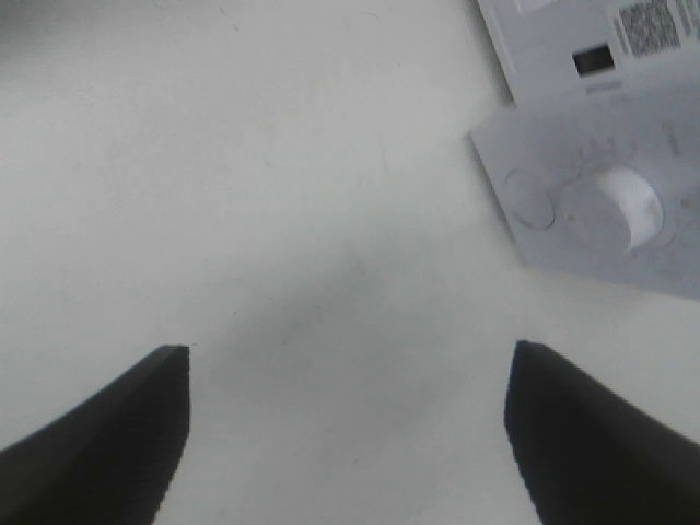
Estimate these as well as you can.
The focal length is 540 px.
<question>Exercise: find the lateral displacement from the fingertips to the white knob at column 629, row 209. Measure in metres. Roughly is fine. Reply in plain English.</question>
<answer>The sideways correction needed to align the end effector with the white knob at column 629, row 209 is 0.11 metres right.</answer>
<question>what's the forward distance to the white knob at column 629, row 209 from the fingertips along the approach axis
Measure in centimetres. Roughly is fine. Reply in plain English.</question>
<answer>Projected onto the approach axis, the distance from the fingertips to the white knob at column 629, row 209 comes to 10 centimetres.</answer>
